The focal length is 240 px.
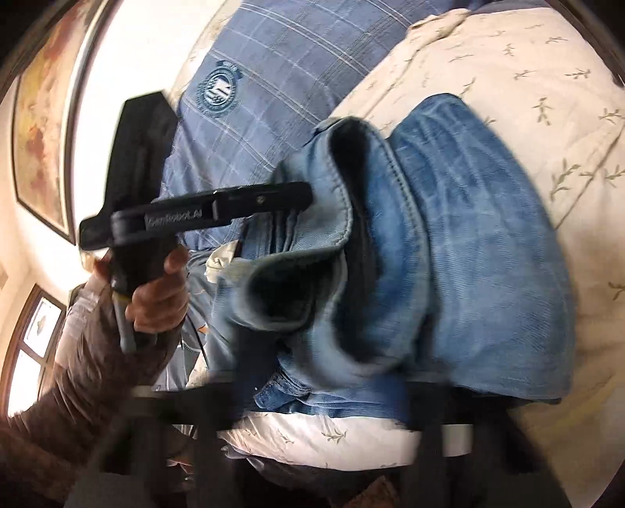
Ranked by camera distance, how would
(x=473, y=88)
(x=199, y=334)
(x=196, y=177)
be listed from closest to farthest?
(x=473, y=88) → (x=199, y=334) → (x=196, y=177)

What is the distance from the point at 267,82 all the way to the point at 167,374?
69.0cm

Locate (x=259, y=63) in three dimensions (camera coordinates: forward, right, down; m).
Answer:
(0.375, -0.122, -0.443)

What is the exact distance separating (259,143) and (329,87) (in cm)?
20.0

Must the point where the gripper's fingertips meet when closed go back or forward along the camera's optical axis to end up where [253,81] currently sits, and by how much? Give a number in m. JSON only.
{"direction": "forward", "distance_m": 0.275}

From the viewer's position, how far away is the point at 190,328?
508 mm

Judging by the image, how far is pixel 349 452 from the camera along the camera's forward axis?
0.411ft

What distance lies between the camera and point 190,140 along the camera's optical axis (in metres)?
0.521

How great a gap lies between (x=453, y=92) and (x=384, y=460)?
0.264 metres

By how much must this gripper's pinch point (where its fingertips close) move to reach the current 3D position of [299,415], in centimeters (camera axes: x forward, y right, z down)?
(4.0, -1.5, 8.4)

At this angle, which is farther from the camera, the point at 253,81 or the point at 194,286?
the point at 194,286

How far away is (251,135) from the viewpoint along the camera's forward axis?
0.480 metres

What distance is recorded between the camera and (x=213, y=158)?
1.769 feet

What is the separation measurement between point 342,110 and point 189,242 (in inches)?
23.63

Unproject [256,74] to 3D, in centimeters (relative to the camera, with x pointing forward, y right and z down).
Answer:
(39.2, -13.0, -42.2)

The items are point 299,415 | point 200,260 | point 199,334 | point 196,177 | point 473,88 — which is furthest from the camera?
point 200,260

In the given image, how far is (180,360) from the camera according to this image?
0.435 m

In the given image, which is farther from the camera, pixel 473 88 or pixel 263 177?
pixel 263 177

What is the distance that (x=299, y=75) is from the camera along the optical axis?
0.377 metres

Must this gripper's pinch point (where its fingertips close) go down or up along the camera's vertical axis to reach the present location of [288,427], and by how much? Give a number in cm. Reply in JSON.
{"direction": "down", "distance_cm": 10.3}

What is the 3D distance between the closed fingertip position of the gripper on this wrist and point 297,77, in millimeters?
493

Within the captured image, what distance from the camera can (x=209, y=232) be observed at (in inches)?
25.58

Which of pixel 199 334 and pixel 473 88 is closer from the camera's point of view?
pixel 473 88

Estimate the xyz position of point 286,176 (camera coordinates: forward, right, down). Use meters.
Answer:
(0.169, -0.022, -0.066)

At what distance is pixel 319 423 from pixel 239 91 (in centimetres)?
61.0

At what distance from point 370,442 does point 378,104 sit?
35.4 cm

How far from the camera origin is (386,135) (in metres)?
0.200
